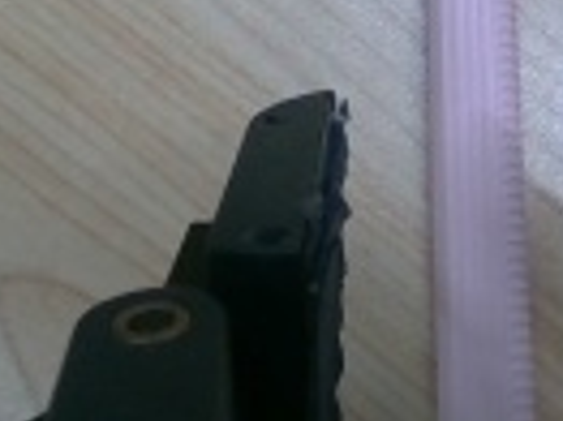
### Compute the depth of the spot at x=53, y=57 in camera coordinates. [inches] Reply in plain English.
Measured from the camera, the spot at x=53, y=57 is 5.7 in away.

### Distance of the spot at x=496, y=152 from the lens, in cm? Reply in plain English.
In camera coordinates, the spot at x=496, y=152 has a depth of 13.0 cm.

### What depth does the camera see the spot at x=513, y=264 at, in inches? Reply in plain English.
Measured from the camera, the spot at x=513, y=264 is 5.1 in away.

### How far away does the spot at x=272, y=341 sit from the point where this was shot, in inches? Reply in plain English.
The z-distance from the camera to the spot at x=272, y=341 is 3.0 in.

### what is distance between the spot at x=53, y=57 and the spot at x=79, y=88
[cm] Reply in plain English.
The straight-line distance between the spot at x=53, y=57 and the spot at x=79, y=88 is 0.7 cm.

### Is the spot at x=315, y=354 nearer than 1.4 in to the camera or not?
No.

